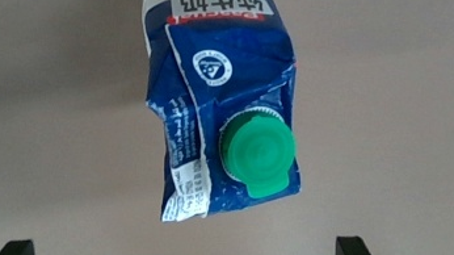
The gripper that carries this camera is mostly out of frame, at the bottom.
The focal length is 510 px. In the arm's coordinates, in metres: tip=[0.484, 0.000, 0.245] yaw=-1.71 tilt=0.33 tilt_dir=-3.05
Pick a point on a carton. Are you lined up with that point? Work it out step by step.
Carton: pixel (217, 86)
Going straight down, the gripper lands at: (182, 153)
Gap right in the picture: about 0.016 m
Gap up in the picture: about 0.023 m
Picture right, in the arm's axes = (cos(yaw), sin(yaw)) = (cos(-1.71), sin(-1.71)) = (-0.139, -0.990)
Picture up, in the arm's axes = (-sin(yaw), cos(yaw)) = (0.990, -0.139)
Move = gap right * picture right + gap up * picture up = 0.016 * (-0.139, -0.990) + 0.023 * (0.990, -0.139) = (0.021, -0.019) m
New position = tip + move = (0.484, 0.000) + (0.021, -0.019) = (0.505, -0.019) m
Length of the move = sqrt(0.021^2 + (-0.019)^2) = 0.028 m
Lined up (within 0.02 m)? 0.028 >= 0.02, so no
